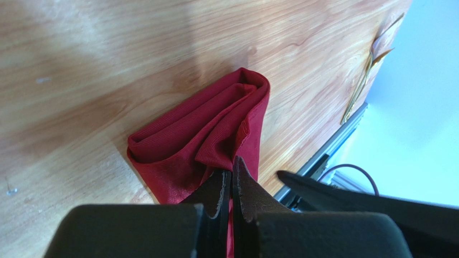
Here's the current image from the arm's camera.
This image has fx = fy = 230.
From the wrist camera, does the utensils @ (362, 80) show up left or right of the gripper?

right

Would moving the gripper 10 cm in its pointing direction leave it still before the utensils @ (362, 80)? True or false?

true

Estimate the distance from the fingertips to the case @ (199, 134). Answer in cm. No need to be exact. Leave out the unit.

3

